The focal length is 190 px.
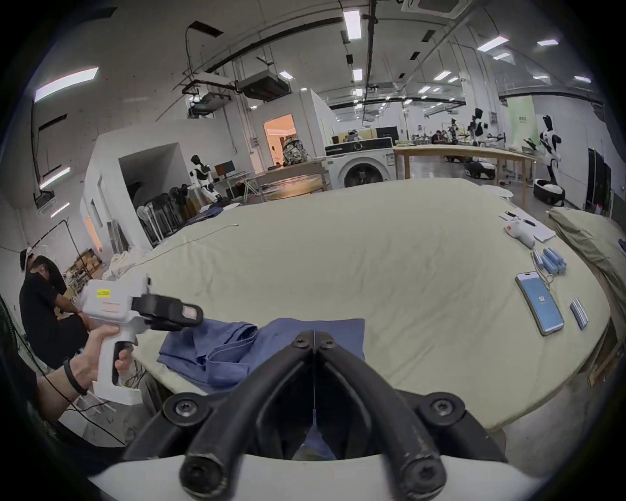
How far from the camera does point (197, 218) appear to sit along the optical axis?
3.971 feet

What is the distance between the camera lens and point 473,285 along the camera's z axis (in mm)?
269

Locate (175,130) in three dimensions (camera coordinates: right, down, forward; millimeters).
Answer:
(-3866, -3362, 3510)

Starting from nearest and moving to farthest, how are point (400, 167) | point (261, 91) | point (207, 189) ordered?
point (400, 167) → point (207, 189) → point (261, 91)

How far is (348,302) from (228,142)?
23.527 feet

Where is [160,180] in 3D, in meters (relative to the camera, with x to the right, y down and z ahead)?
(-4.907, -2.246, 4.374)

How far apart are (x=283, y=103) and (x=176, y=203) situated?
15.668 ft

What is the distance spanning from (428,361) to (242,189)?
20.481 feet

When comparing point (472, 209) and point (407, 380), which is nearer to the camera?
point (407, 380)

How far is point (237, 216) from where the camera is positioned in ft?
3.48

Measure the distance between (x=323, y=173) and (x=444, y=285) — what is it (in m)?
1.61

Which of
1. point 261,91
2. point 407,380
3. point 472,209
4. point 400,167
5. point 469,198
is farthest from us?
point 261,91

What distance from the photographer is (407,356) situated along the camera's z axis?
21.5 cm

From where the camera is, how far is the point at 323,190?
1858mm

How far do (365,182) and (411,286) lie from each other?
1441mm

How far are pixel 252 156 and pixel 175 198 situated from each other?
3018mm

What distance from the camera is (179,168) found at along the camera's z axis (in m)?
4.08

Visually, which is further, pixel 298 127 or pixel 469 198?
pixel 298 127

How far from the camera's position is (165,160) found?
3996mm

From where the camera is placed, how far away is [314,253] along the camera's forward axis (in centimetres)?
50.8

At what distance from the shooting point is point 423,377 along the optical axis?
0.18 meters

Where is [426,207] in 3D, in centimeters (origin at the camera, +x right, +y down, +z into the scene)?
(42.8, -16.0, 60.1)

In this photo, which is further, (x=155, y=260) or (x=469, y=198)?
(x=155, y=260)
